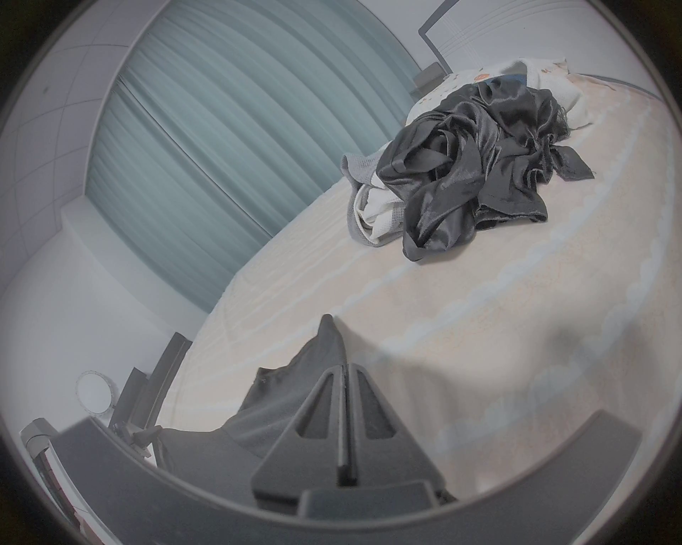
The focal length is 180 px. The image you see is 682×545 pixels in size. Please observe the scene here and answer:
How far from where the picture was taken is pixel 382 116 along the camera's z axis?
103.5 centimetres

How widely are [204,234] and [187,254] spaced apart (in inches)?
15.32

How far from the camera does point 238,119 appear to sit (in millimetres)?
993

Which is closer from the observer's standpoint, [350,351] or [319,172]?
[350,351]

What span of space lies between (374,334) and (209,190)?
5.891ft

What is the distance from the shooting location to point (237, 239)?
1572 mm

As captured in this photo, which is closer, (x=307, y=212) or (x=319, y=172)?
(x=307, y=212)

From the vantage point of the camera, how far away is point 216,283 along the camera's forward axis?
1885 millimetres

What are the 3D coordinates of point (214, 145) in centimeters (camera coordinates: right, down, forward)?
(-99.6, -100.6, 108.3)

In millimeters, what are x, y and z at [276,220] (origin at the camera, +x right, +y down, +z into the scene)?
(-548, -452, 1476)

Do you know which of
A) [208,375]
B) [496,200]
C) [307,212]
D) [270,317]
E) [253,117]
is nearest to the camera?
[496,200]

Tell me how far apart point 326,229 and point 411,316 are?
14.00 inches

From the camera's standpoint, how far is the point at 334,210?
53.7 centimetres

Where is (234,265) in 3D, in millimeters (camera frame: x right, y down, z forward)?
(-1099, -82, 1741)

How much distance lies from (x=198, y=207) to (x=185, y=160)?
0.438 meters

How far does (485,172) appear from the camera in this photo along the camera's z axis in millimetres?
142

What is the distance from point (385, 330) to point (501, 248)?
12.3 cm

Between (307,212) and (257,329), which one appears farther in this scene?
(307,212)

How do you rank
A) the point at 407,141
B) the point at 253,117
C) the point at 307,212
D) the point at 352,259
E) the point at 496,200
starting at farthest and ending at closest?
the point at 253,117
the point at 307,212
the point at 352,259
the point at 407,141
the point at 496,200

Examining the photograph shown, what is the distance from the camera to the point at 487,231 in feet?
0.464

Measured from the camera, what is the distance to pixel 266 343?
27.9 centimetres

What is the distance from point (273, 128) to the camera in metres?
1.060

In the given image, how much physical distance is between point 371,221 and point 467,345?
0.597 feet
